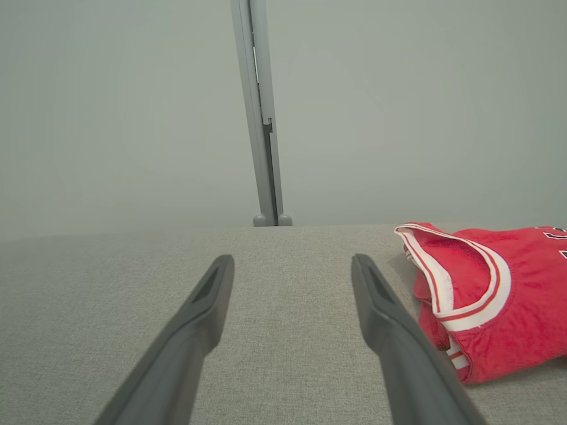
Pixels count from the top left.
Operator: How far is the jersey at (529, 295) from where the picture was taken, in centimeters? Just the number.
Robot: 24.3
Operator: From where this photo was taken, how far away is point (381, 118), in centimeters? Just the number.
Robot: 70.8
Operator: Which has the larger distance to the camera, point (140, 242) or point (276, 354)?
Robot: point (140, 242)
